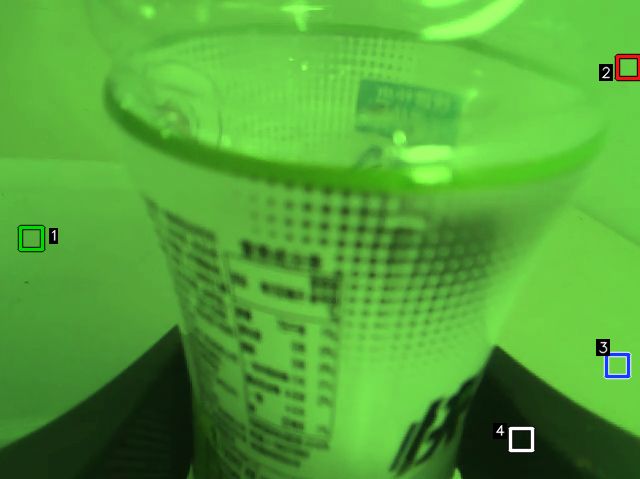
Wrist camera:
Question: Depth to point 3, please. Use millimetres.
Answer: Approximately 252 mm.

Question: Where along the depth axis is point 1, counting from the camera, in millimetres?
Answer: Approximately 247 mm.

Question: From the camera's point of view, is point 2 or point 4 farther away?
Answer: Point 2.

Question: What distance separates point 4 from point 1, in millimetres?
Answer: Approximately 245 mm.

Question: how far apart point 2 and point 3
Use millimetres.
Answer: Approximately 225 mm.

